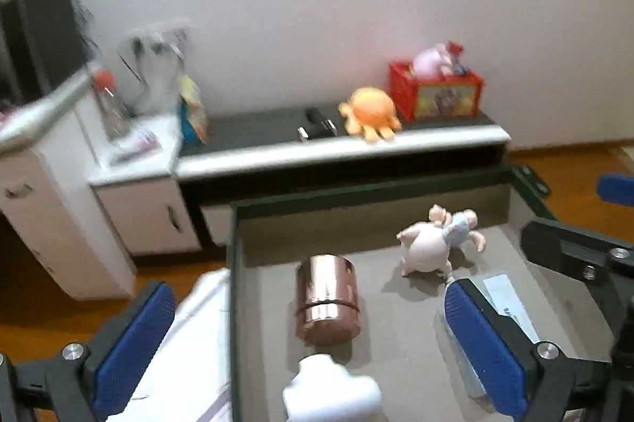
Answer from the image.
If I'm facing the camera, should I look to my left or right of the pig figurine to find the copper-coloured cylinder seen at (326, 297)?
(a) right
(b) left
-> a
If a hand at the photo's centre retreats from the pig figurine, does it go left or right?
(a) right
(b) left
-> b
